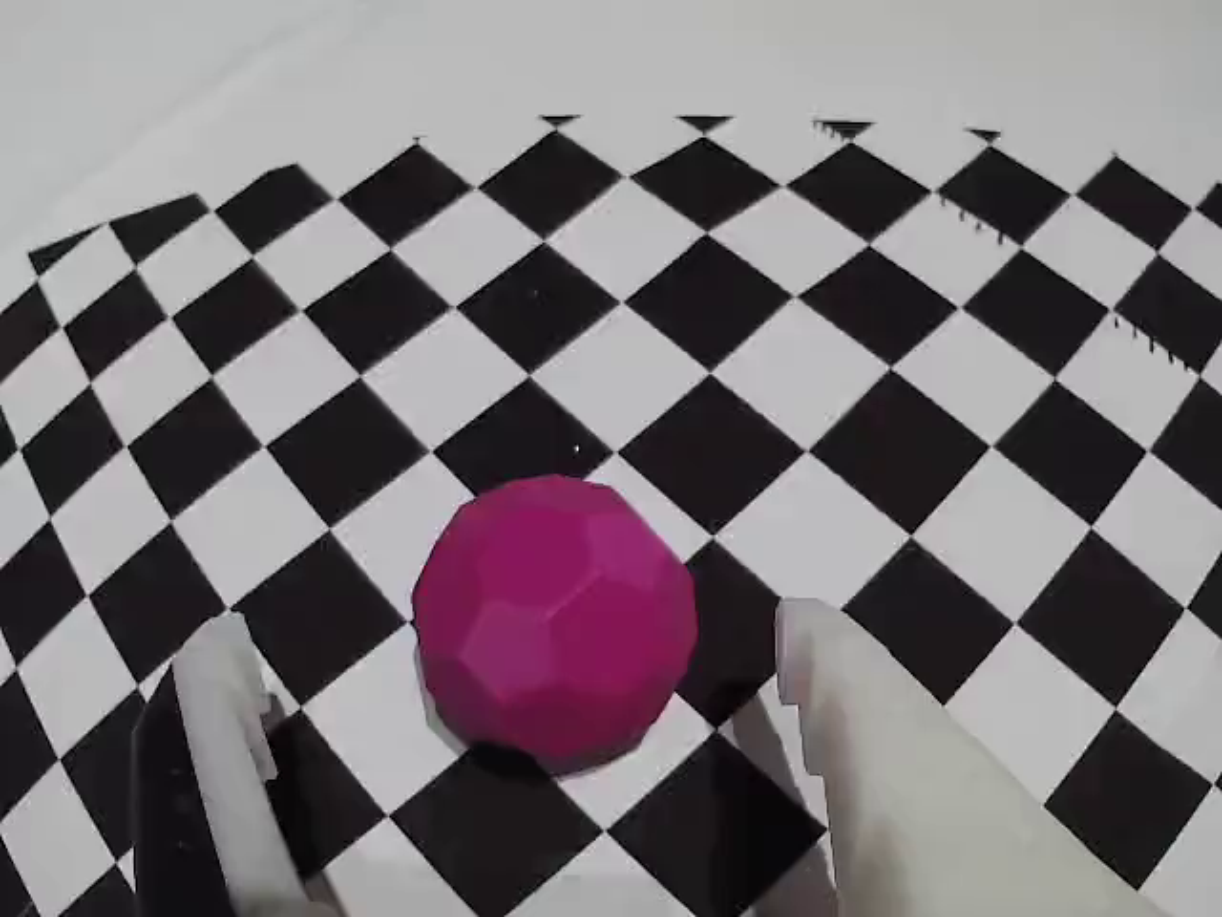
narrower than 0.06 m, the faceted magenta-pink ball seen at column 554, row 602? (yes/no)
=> Yes.
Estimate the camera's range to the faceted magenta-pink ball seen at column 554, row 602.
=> 108 mm.
